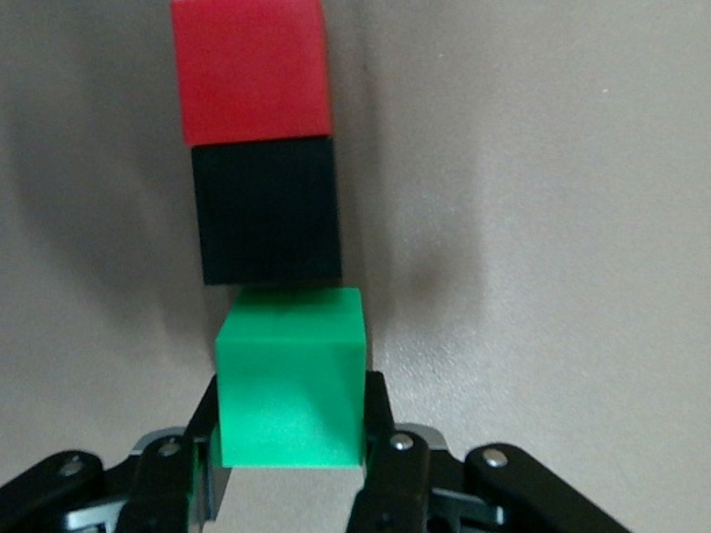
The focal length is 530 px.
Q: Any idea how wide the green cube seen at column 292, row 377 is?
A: Probably around 0.035 meters.
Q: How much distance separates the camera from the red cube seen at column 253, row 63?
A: Approximately 0.122 meters.
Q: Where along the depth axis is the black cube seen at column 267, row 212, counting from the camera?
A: About 0.127 meters.
